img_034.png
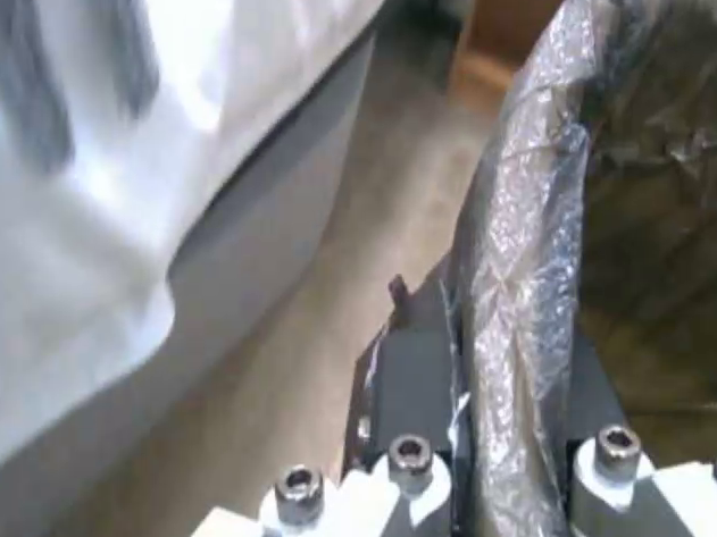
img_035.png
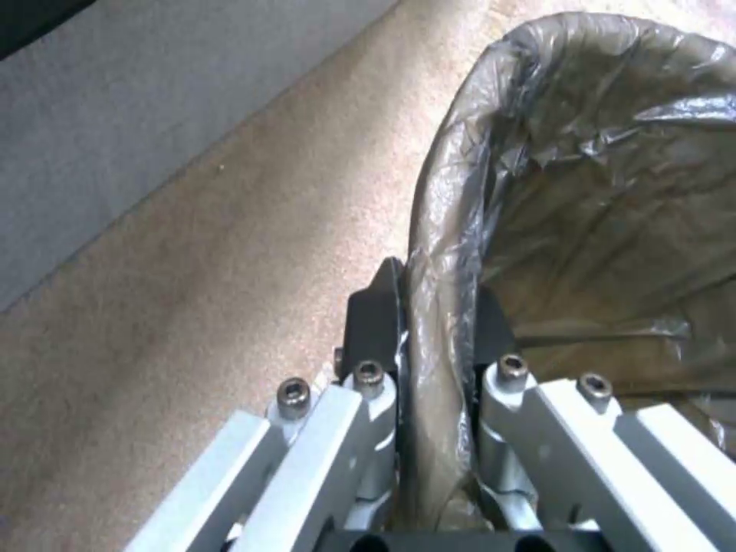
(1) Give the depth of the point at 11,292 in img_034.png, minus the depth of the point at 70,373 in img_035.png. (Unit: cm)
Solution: -6.6cm
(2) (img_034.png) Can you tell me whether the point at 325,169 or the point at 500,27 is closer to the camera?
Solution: the point at 325,169
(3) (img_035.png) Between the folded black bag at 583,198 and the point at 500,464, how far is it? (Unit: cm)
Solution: 14.1cm
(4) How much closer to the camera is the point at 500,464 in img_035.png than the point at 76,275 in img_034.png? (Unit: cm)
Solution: 12.5cm
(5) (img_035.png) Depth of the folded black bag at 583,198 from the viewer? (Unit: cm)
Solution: 19.2cm
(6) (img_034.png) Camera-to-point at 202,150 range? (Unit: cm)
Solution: 27.8cm
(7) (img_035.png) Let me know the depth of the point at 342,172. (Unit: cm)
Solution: 40.3cm
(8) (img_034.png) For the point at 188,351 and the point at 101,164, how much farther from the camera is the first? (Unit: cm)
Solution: 34.1cm
